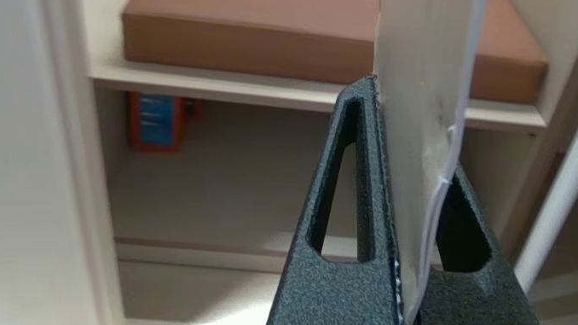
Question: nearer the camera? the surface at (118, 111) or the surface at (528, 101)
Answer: the surface at (528, 101)

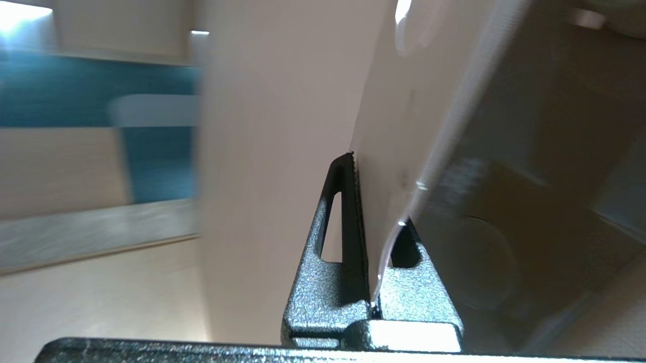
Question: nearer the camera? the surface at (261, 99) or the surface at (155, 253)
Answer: the surface at (261, 99)

